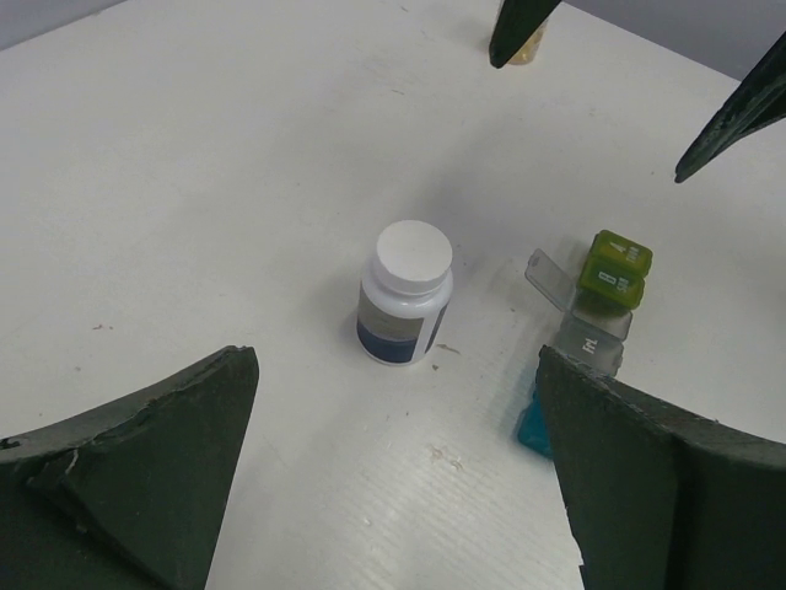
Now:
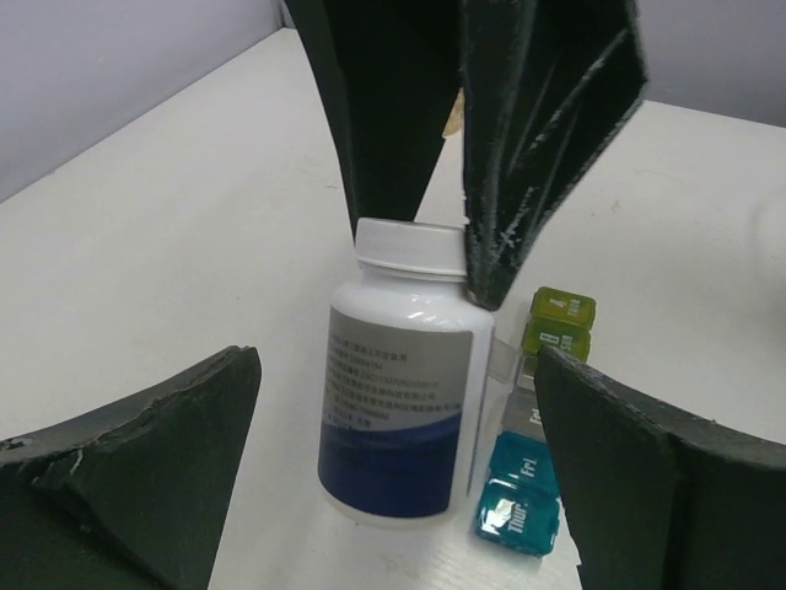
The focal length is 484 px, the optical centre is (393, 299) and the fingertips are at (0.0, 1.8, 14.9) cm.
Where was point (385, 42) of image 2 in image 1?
out of view
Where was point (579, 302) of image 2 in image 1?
[637, 251]
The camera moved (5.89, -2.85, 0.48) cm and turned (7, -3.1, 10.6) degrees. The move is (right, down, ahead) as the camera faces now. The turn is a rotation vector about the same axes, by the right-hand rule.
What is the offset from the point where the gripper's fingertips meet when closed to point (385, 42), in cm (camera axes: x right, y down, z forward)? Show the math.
In image 1: out of view, so can't triangulate
Estimated depth ≈ 14.5 cm
Right of the camera = (x - centre x) * depth / focal length = (385 - 393) * 14.5 / 484 = -0.2 cm
Down from the camera = (y - centre y) * depth / focal length = (42 - 299) * 14.5 / 484 = -7.7 cm
Offset = (right, down, depth) - fingertips = (-0.2, -7.7, 14.5) - (0.0, 1.8, 14.9) = (-0.2, -9.5, -0.4) cm
Between the fingers? no
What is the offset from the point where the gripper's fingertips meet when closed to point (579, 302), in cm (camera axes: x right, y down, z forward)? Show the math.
In image 1: (637, 251)
Lens distortion: small
Without the rotation = (637, 251) rotated by (-7, 3.1, -10.6) degrees = (660, 262)
Disparity in x = 660 - 579 = 81 px
Pixels from centre = 660 - 393 = 267 px
Depth = (focal length * move right - pixels from centre * move ahead) / disparity = (484 * 5.89 - 267 * 0.48) / 81 = (2850.76 - 128.16) / 81 = 2722.6 / 81 = 33.6 cm
Right of the camera = (x - centre x) * depth / focal length = (579 - 393) * 33.6 / 484 = 12.9 cm
Down from the camera = (y - centre y) * depth / focal length = (302 - 299) * 33.6 / 484 = 0.2 cm
Offset = (right, down, depth) - fingertips = (12.9, 0.2, 33.6) - (0.0, 1.8, 14.9) = (12.9, -1.6, 18.7) cm
Between the fingers? no
